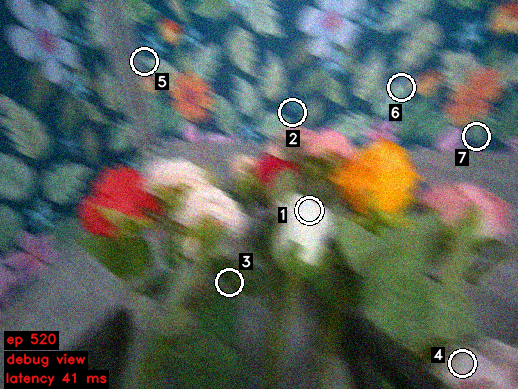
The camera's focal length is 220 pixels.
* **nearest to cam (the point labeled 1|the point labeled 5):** The point labeled 1
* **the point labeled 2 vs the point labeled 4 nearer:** The point labeled 4
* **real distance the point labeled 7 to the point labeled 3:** 0.52 metres
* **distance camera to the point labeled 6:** 0.40 metres
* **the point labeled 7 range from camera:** 0.44 metres
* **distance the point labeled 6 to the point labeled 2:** 0.18 metres
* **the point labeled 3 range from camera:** 0.19 metres
